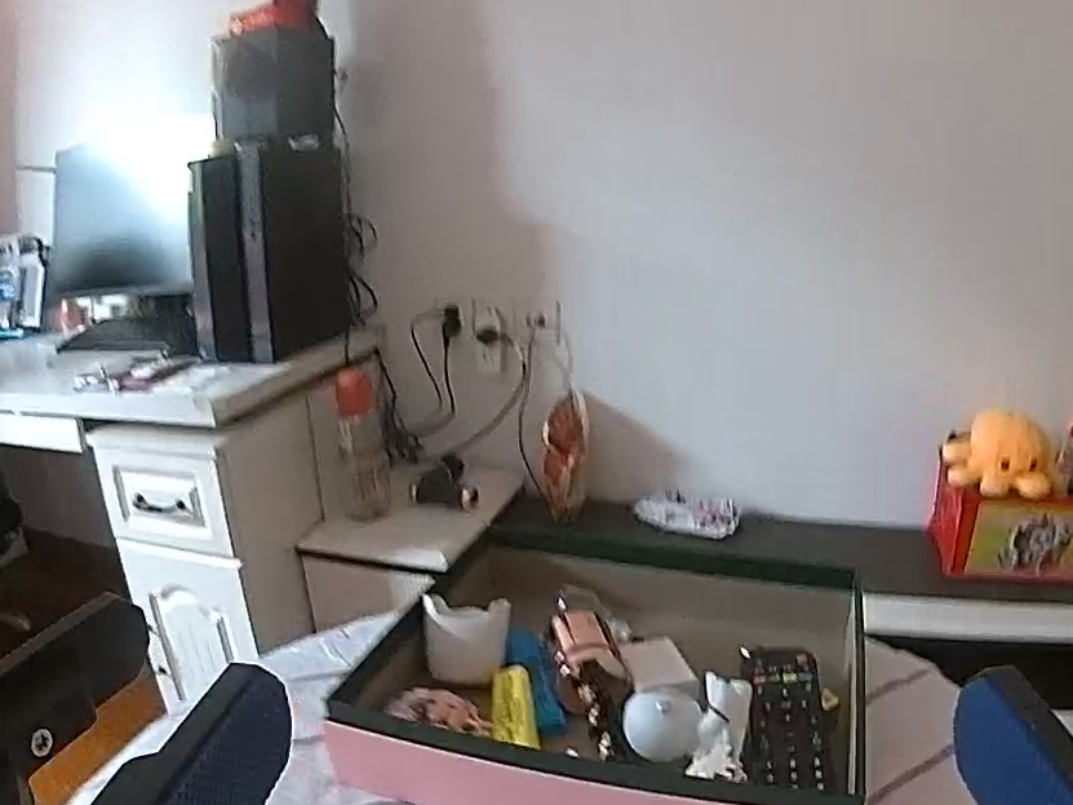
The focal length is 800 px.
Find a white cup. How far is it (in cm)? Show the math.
Position in the image: (460, 638)
Edges: (425, 641), (505, 644)
Apparent size = sqrt((505 - 425)^2 + (644 - 641)^2) = 80 px
Real size: about 5.0 cm
Distance from the camera = focal length * real size / apparent size = 800 * 5.0 / 80 = 50.0 cm
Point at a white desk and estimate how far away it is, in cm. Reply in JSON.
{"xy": [146, 406], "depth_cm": 108.3}
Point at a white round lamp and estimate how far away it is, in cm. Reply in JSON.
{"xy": [659, 722], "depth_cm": 40.3}
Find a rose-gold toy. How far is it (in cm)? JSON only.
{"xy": [582, 653], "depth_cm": 45.7}
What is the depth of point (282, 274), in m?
1.244
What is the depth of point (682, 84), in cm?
129.8
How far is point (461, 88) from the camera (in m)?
1.372
